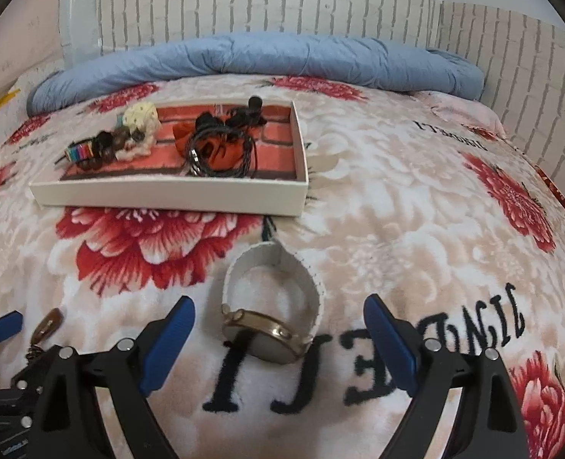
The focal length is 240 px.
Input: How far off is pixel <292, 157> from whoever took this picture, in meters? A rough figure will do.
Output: 0.27 m.
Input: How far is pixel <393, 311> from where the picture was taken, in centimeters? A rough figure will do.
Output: 14 cm.
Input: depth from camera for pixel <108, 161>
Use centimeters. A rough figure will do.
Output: 23 cm.
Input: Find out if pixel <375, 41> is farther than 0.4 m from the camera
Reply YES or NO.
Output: YES.
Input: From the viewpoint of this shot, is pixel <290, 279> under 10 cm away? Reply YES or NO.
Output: NO.
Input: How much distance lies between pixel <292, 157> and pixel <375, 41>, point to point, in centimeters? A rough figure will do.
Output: 81 cm.
